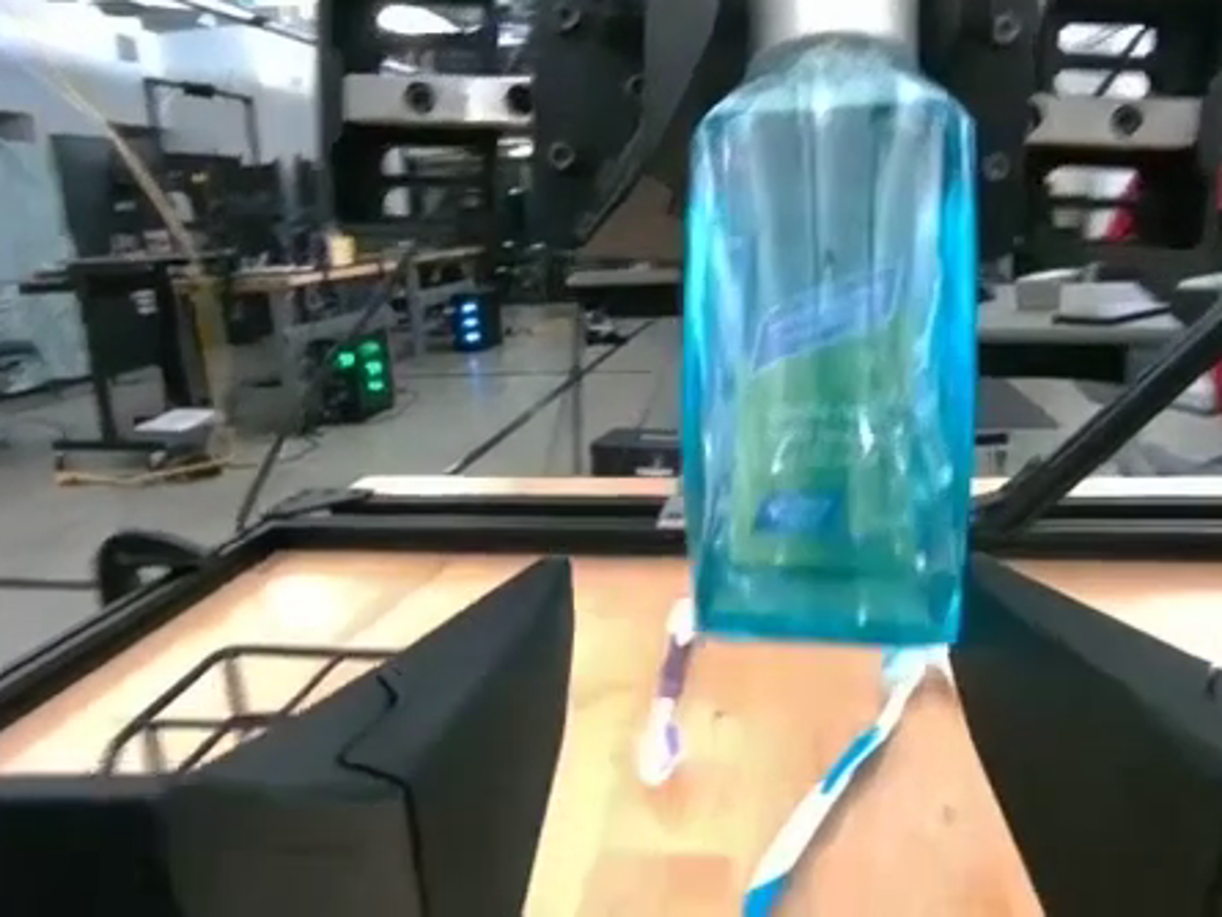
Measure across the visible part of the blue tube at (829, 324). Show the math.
Real size ≈ 7.1 cm
Opposite edges: (829, 37), (829, 641)
Size in the image = 641 - 37 = 604 px
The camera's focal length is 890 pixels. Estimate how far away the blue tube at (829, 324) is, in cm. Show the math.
Depth = focal length · real size / size in the image = 890 · 7.1 / 604 = 10.5 cm
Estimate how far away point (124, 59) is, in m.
5.017
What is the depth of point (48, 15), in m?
4.847
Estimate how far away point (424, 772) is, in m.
0.061
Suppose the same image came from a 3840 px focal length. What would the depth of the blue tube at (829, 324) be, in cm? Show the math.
Depth = focal length · real size / size in the image = 3840 · 7.1 / 604 = 45.1 cm
